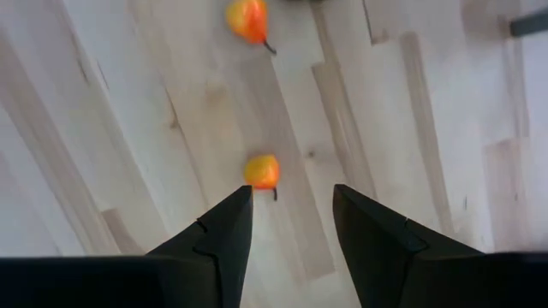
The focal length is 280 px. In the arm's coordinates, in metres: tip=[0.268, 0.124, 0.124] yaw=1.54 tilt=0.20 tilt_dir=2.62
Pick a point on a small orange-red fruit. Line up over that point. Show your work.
Small orange-red fruit: at (262, 171)
Going straight down, the gripper lands at: (270, 145)
Error right in the image ≈ -0.008 m
Error up in the image ≈ -0.017 m
Image right, in the arm's axes = (cos(yaw), sin(yaw)) = (cos(1.54), sin(1.54)) = (0.031, 1.000)
Image up, in the arm's axes = (-sin(yaw), cos(yaw)) = (-1.000, 0.031)
Move = error right * image right + error up * image up = -0.008 * (0.031, 1.000) + (-0.017) * (-1.000, 0.031) = (0.017, -0.009) m
Target = tip + move = (0.268, 0.124) + (0.017, -0.009) = (0.285, 0.115) m
Distance to move = sqrt(0.017^2 + (-0.009)^2) = 0.019 m
Lined up before the move (within 0.02 m)? 0.019 < 0.02, so yes
